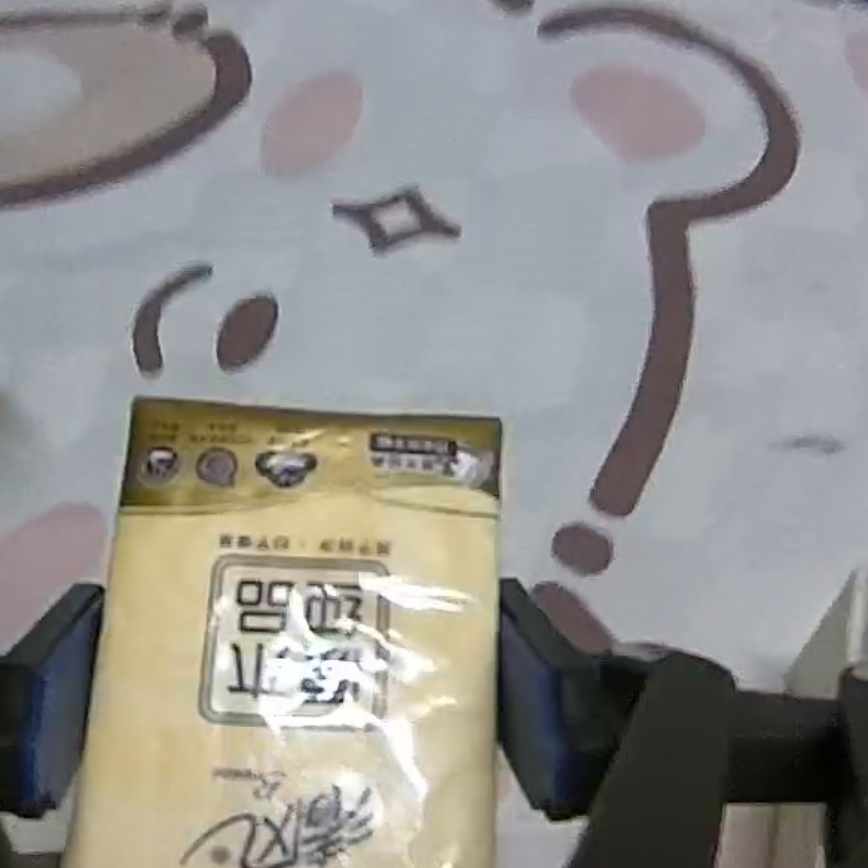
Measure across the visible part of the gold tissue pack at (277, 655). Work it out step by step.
True size ~ 4.4 cm
Edges: (98, 651), (496, 660)
Size in the image = sqrt((496 - 98)**2 + (660 - 651)**2) = 398 px
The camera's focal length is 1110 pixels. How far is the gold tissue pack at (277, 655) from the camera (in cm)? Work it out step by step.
Distance from the camera = focal length * true size / size in the image = 1110 * 4.4 / 398 = 12.3 cm
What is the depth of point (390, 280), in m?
0.309
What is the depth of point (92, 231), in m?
0.330
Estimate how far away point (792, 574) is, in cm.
24.5
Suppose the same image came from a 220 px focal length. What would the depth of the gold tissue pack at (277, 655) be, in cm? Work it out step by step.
Distance from the camera = focal length * true size / size in the image = 220 * 4.4 / 398 = 2.4 cm
